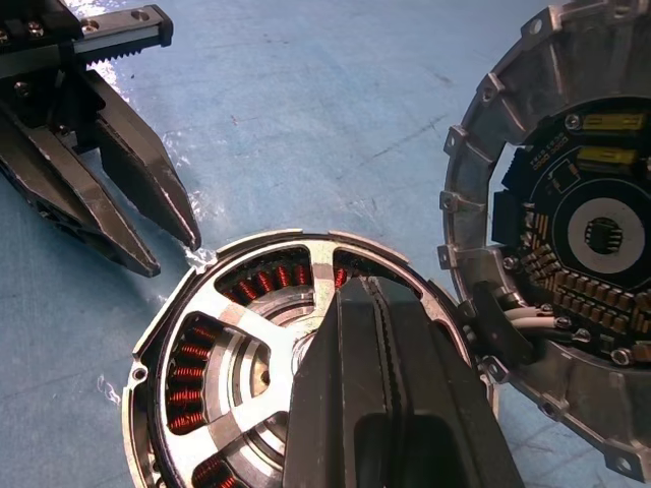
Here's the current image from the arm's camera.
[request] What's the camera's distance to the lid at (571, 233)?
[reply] Looks like 91 mm.
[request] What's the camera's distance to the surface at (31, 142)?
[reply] Looks like 123 mm.
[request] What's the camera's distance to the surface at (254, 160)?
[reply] Looks like 192 mm.
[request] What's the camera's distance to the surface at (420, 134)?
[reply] Looks like 220 mm.
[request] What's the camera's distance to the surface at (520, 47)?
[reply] Looks like 86 mm.
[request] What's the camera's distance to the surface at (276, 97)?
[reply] Looks like 220 mm.
